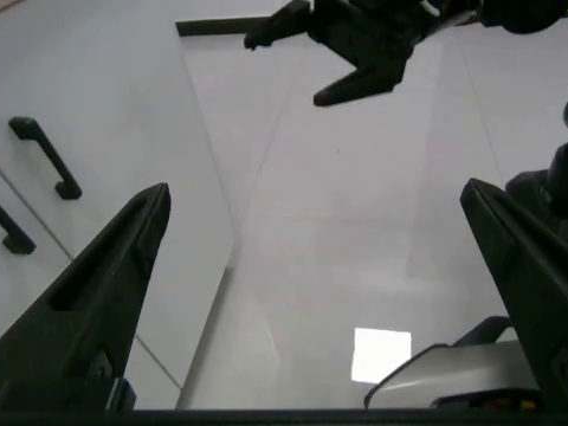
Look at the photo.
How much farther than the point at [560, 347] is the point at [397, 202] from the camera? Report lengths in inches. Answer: 39.9
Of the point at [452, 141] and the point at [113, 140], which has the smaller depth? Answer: point at [113, 140]
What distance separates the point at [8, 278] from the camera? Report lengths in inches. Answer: 15.5
